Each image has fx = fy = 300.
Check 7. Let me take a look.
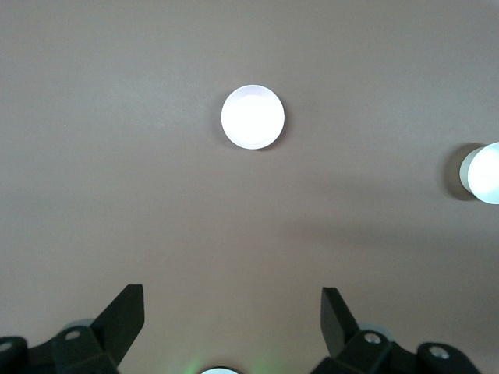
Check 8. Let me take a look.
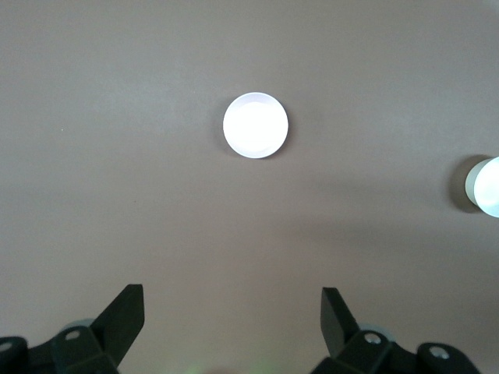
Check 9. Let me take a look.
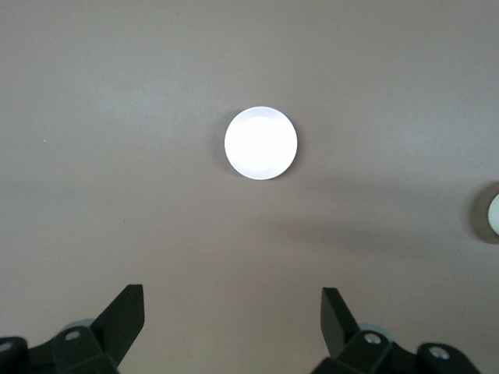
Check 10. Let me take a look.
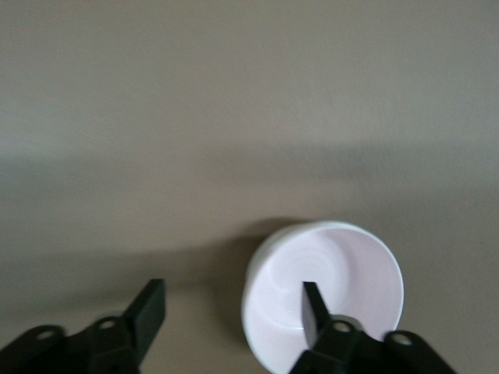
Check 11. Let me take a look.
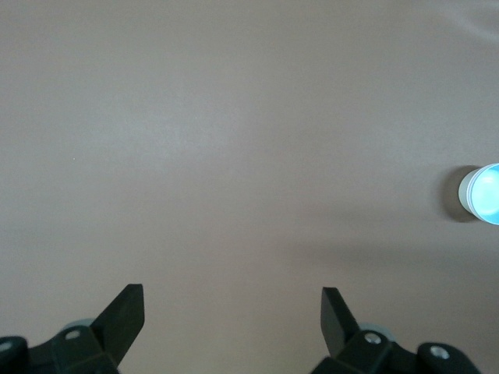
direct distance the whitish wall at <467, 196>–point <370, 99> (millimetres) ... 271
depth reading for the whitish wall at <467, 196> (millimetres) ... 592
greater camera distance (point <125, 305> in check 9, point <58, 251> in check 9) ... point <58, 251> in check 9
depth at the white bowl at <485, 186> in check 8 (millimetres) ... 569
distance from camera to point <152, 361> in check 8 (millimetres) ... 695
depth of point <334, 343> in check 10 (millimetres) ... 101
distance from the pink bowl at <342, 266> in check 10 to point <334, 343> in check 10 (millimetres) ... 151
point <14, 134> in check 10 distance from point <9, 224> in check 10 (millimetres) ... 63
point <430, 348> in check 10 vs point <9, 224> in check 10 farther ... point <9, 224> in check 10
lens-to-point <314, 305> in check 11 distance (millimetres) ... 657
